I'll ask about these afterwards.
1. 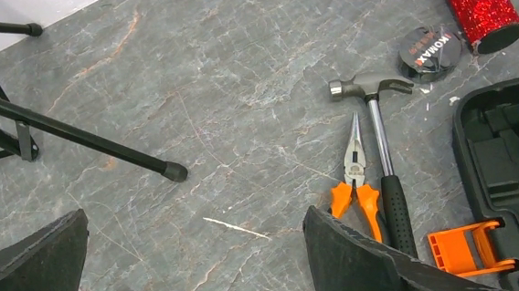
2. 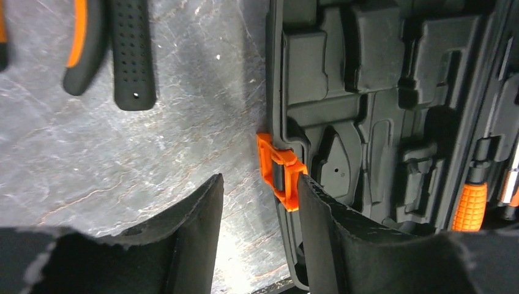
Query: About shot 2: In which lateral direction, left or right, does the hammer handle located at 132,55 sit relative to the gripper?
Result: Left.
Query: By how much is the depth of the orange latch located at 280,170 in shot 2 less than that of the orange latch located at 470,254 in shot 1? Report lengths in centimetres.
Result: 13.5 centimetres.
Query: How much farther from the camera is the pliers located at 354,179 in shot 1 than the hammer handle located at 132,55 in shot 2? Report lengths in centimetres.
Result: 20.5 centimetres.
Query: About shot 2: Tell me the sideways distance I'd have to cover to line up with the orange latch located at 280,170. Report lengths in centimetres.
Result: 1.3 centimetres right.
